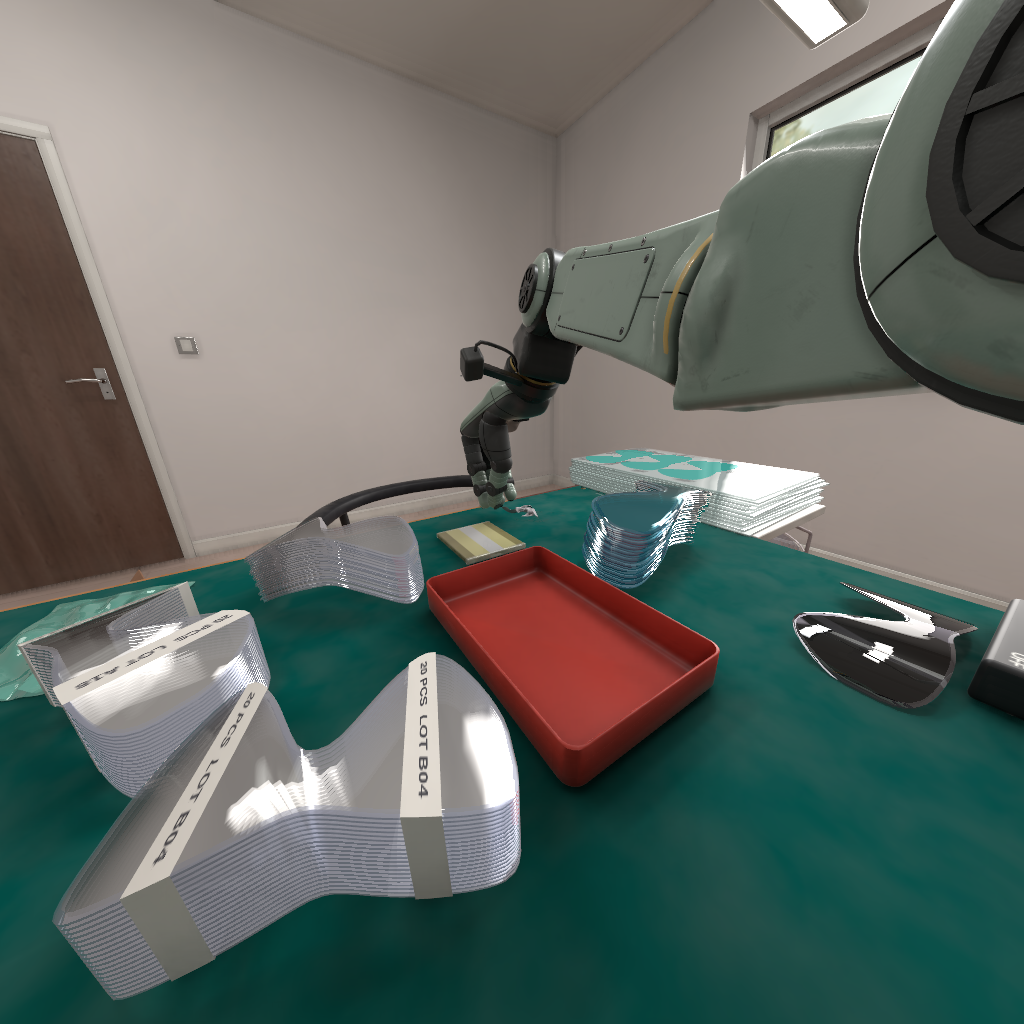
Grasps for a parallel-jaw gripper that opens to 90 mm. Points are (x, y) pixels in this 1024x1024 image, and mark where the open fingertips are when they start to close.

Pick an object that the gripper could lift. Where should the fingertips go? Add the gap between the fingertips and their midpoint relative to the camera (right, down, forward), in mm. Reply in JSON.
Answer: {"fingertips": [[436, 673], [495, 640]], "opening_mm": 51, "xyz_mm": [-32, 105, 267]}

